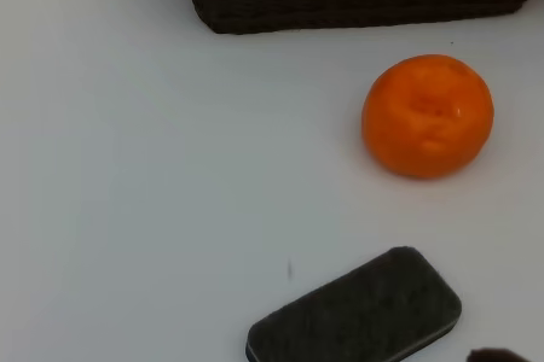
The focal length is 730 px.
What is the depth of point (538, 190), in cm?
44.8
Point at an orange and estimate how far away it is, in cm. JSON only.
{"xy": [428, 112], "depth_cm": 42.2}
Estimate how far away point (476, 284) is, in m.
0.412
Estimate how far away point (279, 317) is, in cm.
38.1
